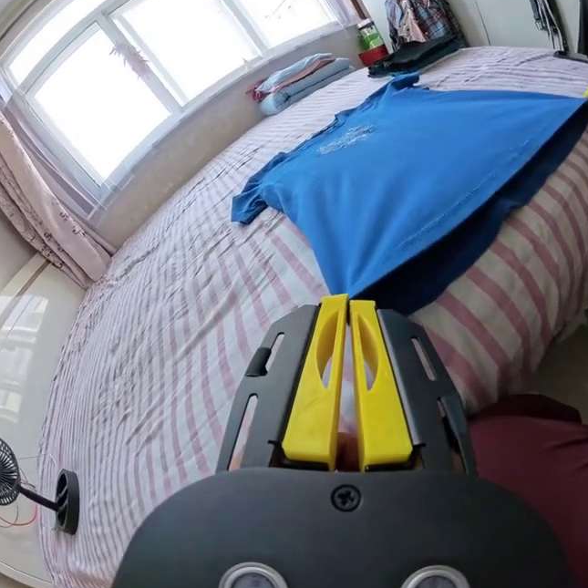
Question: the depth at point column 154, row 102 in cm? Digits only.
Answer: 222.6

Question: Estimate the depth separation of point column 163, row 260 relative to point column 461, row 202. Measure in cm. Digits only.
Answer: 77.9

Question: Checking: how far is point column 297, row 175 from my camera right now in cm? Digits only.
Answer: 70.2

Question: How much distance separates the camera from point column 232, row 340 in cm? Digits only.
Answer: 44.9

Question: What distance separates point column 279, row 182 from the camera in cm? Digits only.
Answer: 73.6

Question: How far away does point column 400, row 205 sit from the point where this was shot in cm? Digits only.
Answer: 37.7

